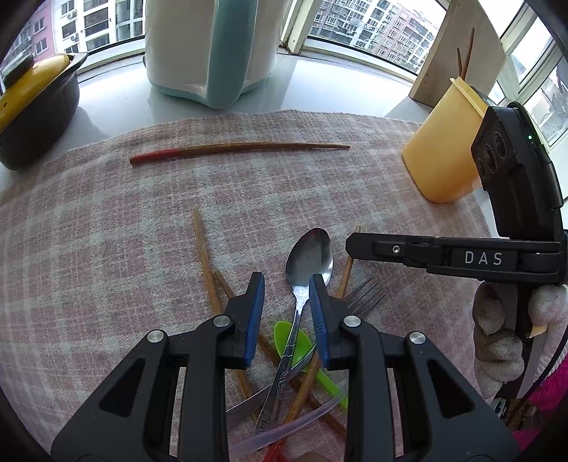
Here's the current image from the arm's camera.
> Nearer to camera: pixel (128,152), or pixel (395,142)?
Pixel (128,152).
> how far pixel (185,235) from pixel (428,286)
Use millimetres.
228 mm.
> For this image, determine the depth of pixel (372,109). Use millimetres.
302 mm.
> How far from the camera would you say pixel (185,235) is? Use millimetres.
143 mm.
> What's the depth to pixel (428,286)? Use millimetres.
183 mm.
